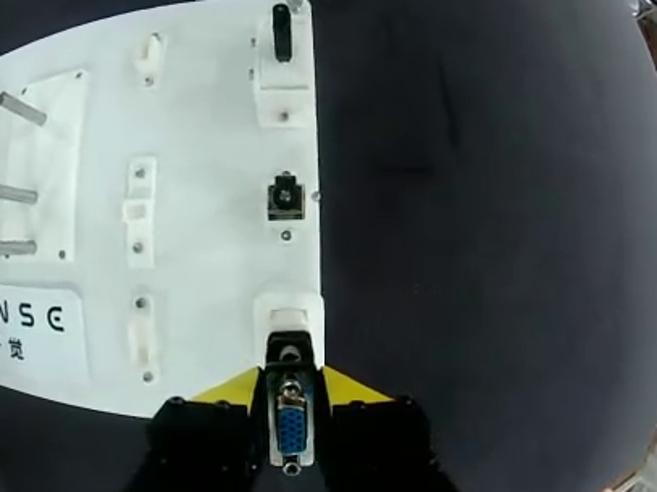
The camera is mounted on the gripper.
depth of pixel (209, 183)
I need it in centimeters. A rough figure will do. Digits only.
17
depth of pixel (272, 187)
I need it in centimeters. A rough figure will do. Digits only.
15
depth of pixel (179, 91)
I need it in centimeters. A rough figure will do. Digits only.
16
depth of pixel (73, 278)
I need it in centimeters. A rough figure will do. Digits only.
15
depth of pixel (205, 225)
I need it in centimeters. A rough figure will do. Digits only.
17
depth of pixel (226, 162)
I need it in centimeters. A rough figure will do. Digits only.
17
